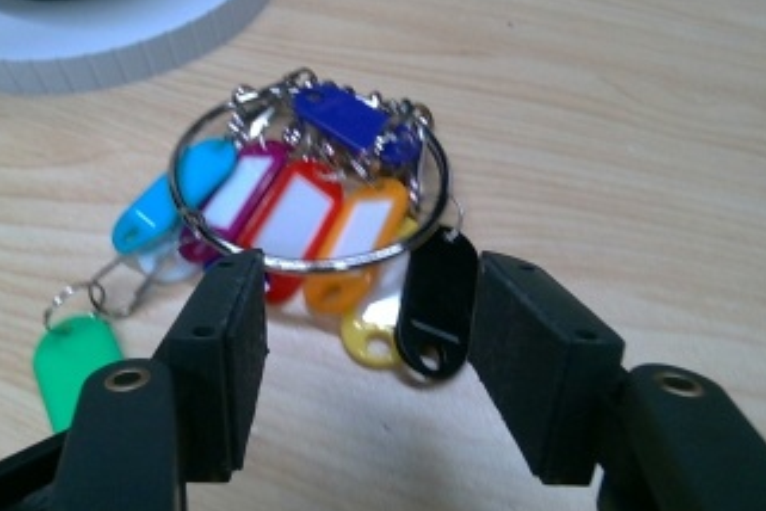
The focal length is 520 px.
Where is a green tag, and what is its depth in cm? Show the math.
Location: (72, 356)
Opposite edges: (42, 397), (103, 321)
Span in the image = √((103 - 42)² + (397 - 321)²) = 97 px
Real span ≈ 2.4 cm
Depth = focal length · real span / span in the image = 520 · 2.4 / 97 = 12.9 cm
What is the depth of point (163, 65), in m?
0.201
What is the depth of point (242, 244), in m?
0.144
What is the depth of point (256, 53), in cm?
20.9
